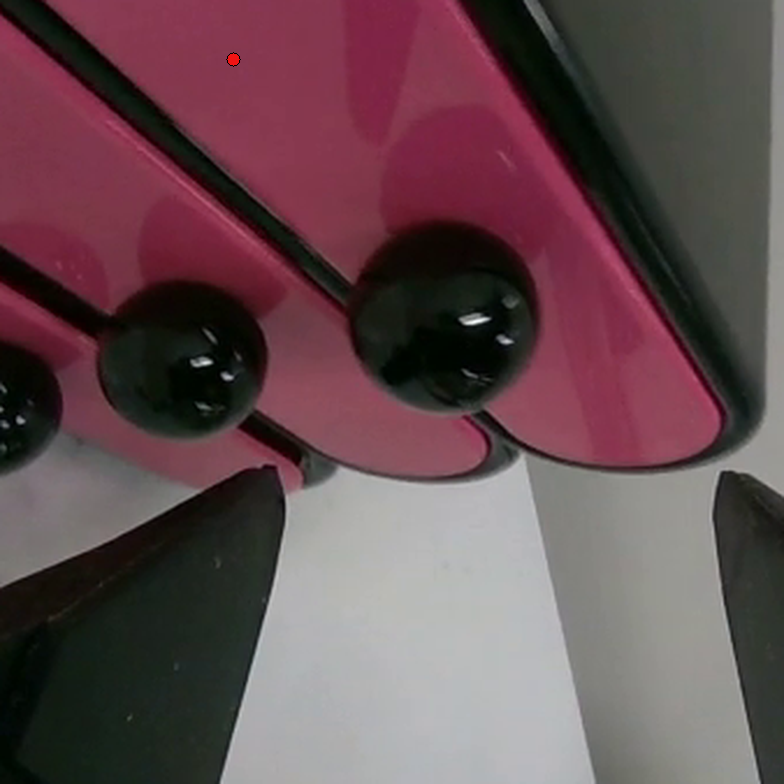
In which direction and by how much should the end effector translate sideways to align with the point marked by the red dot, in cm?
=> left 3.3 cm
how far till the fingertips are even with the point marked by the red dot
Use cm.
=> approx. 2.6 cm
